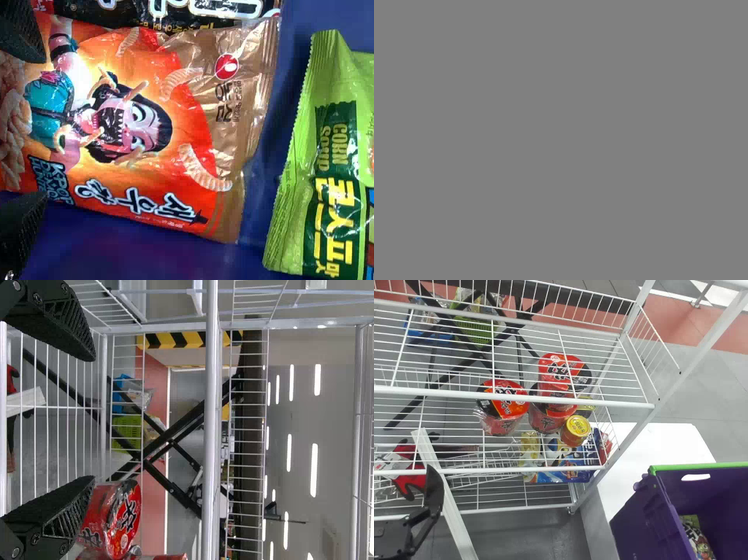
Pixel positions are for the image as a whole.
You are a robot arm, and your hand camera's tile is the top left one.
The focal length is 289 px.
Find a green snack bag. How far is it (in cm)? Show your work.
Location: (335, 171)
Endpoints: (323, 278), (371, 53)
Apparent size = √((371 - 323)² + (278 - 53)²) = 230 px
Actual size ≈ 14.8 cm
Depth = focal length · actual size / apparent size = 289 · 14.8 / 230 = 18.6 cm
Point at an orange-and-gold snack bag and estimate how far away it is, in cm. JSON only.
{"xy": [131, 128], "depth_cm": 19.0}
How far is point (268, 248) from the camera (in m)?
0.207
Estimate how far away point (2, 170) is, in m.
0.242
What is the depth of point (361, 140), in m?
0.164
